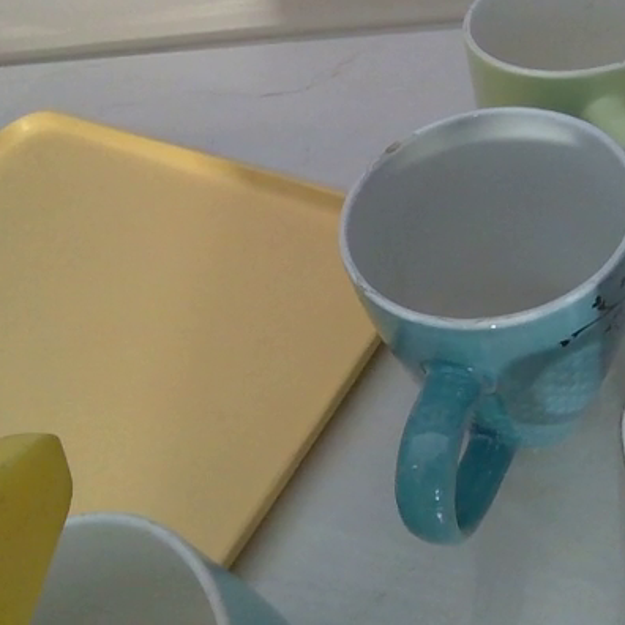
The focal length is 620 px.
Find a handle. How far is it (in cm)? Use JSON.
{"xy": [444, 491], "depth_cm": 14.3}
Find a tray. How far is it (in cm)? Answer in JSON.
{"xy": [125, 294], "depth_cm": 33.3}
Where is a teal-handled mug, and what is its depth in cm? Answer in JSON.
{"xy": [493, 229], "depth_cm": 21.8}
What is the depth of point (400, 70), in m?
0.41
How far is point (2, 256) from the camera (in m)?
0.39
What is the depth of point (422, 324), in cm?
14.8
